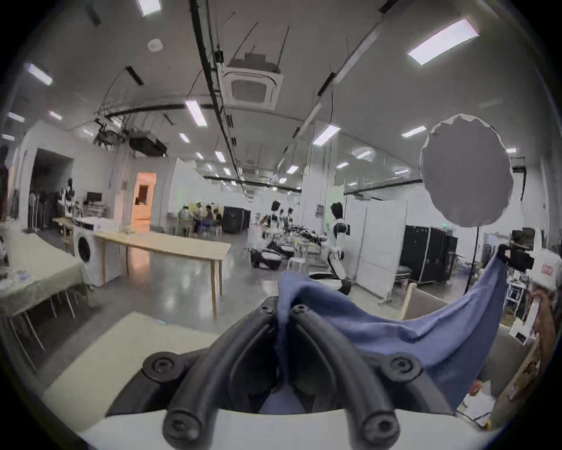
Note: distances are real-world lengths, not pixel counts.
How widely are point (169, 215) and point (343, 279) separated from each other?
635.4 centimetres

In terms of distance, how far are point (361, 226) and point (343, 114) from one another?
421.3 cm

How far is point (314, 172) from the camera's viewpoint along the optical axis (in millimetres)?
5858

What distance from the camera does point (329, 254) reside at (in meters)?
2.475

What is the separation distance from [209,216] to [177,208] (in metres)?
1.728

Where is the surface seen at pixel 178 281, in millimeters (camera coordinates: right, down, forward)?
(-1716, 934, 2329)

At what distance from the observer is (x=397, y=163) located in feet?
22.431

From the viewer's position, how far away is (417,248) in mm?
3205

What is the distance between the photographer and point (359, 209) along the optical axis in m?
3.416

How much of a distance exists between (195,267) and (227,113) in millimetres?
5922

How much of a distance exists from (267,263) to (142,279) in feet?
8.332

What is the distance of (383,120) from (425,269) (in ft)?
16.195

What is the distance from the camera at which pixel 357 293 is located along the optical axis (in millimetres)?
2764

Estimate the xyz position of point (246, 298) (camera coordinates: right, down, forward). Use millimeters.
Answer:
(-518, 1077, 2288)

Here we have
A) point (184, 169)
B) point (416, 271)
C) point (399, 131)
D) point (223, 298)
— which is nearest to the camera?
point (223, 298)

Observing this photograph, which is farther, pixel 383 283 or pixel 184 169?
pixel 184 169

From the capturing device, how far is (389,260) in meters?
2.441

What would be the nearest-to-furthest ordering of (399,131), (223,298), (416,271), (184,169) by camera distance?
(223,298) → (416,271) → (399,131) → (184,169)

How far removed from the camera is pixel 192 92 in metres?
3.645

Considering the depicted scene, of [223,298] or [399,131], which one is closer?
[223,298]

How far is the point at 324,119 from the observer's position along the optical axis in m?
5.307

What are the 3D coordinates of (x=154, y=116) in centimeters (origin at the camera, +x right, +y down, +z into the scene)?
(-548.0, -470.4, 473.4)

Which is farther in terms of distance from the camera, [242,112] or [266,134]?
[266,134]
